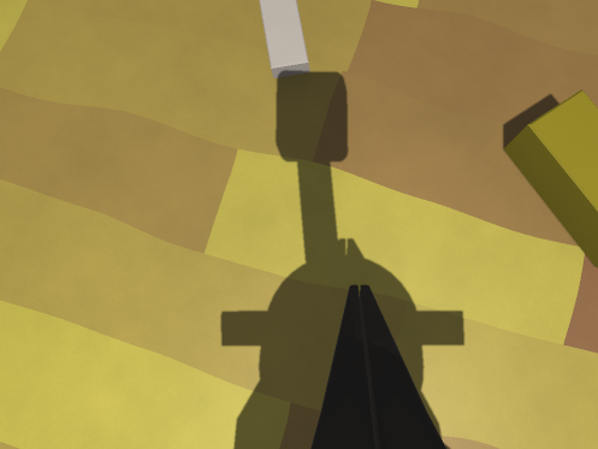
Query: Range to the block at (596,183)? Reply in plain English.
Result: Looking through the camera, the block at (596,183) is about 18.1 cm away.
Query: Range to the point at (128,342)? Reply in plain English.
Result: Looking through the camera, the point at (128,342) is about 22.3 cm away.
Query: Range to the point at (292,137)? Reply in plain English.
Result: Looking through the camera, the point at (292,137) is about 23.6 cm away.
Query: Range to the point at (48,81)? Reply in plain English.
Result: Looking through the camera, the point at (48,81) is about 25.7 cm away.
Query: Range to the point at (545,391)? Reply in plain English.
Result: Looking through the camera, the point at (545,391) is about 19.7 cm away.
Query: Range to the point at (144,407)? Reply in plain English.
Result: Looking through the camera, the point at (144,407) is about 21.6 cm away.
